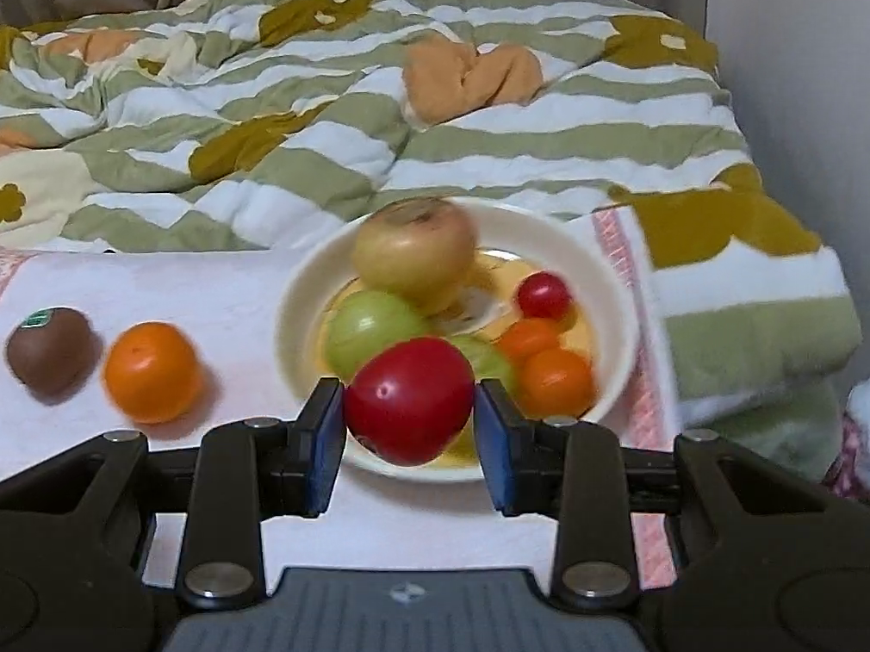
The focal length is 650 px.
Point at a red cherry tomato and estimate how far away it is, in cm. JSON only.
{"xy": [542, 296], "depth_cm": 35.8}
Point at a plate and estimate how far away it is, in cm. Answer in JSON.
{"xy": [508, 230], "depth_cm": 41.1}
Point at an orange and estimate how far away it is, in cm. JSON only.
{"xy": [154, 378], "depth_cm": 32.2}
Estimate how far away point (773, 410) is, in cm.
53.4
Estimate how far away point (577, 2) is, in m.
1.182
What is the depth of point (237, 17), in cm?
119.0
